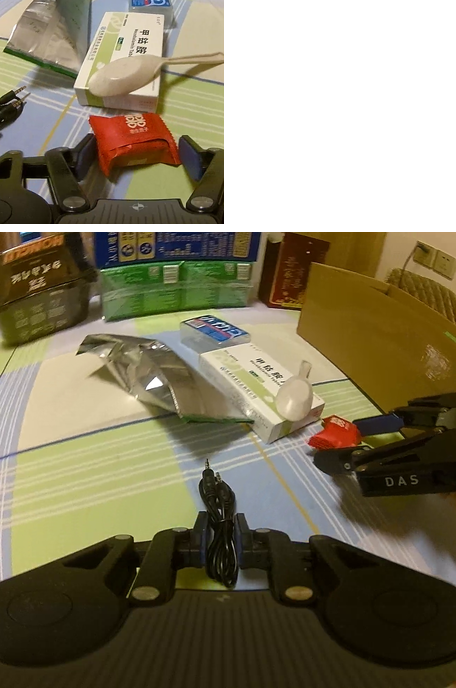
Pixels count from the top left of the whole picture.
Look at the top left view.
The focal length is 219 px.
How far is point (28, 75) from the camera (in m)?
0.218
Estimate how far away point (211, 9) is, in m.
0.312
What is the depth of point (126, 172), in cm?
15.2
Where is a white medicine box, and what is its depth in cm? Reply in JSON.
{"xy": [126, 35], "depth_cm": 22.0}
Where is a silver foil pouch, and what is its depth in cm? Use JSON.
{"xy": [54, 28], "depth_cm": 20.2}
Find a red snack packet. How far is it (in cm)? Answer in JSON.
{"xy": [135, 136], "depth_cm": 14.2}
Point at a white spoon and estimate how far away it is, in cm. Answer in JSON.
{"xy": [127, 74], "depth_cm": 17.6}
